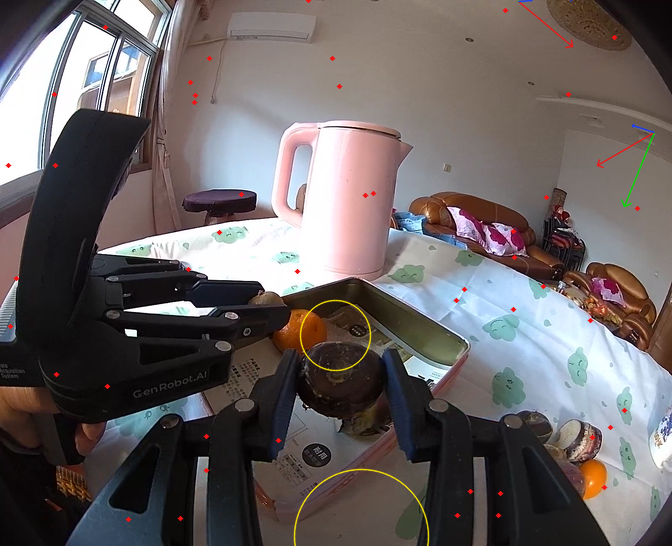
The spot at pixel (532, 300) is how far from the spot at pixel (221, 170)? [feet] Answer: 8.2 ft.
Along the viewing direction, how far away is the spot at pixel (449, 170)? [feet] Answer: 8.4 ft.
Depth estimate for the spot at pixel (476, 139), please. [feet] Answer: 8.0 ft.
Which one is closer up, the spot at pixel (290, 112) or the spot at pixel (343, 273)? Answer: The spot at pixel (343, 273).
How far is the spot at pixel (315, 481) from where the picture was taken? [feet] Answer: 0.4 ft.
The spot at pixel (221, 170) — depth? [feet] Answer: 6.7 ft.
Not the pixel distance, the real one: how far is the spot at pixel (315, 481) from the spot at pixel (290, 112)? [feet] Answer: 8.4 ft.
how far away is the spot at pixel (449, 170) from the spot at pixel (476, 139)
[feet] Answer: 2.0 ft.
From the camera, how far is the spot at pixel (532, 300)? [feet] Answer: 1.0 ft.
